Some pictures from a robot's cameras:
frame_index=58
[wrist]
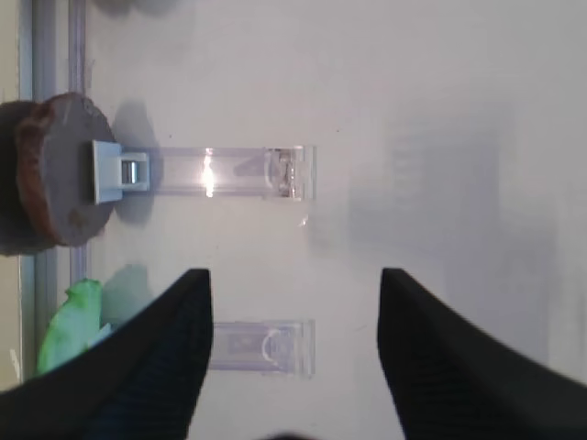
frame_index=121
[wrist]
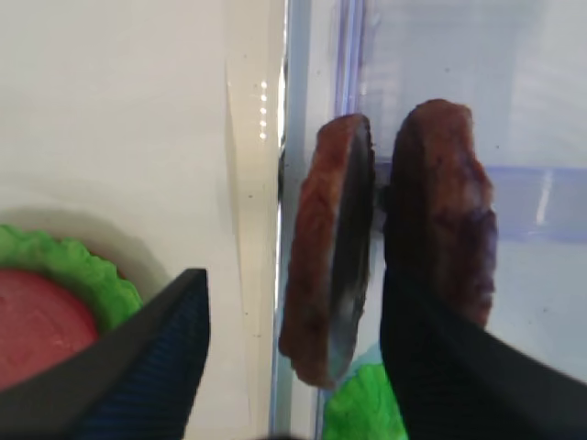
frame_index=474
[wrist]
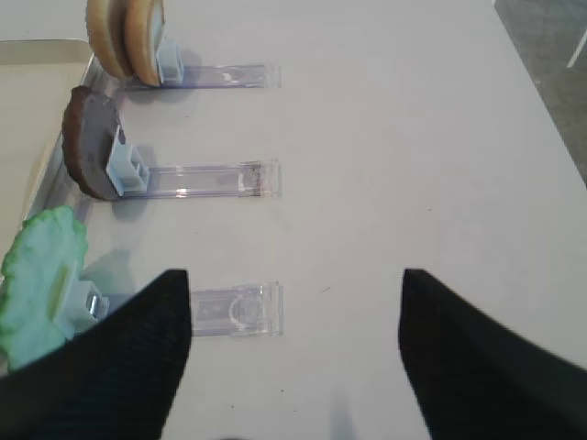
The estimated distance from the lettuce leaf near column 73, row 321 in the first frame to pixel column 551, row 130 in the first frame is 33.1 cm.
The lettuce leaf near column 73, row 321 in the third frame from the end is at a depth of 26.5 cm.
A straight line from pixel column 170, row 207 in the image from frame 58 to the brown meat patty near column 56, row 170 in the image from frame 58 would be 9.2 cm long.
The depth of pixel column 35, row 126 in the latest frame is 45.0 cm.
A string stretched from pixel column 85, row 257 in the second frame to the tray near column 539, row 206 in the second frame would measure 20.4 cm.
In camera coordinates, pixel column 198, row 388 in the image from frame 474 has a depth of 30.1 cm.
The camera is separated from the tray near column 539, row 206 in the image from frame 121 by 20.5 cm.
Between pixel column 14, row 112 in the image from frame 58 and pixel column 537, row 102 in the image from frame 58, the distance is 33.2 cm.
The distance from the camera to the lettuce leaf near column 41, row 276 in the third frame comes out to 26.8 cm.
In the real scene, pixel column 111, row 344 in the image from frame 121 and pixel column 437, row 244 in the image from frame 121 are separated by 7.9 cm, point to point.
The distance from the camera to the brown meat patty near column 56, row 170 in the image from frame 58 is 24.6 cm.
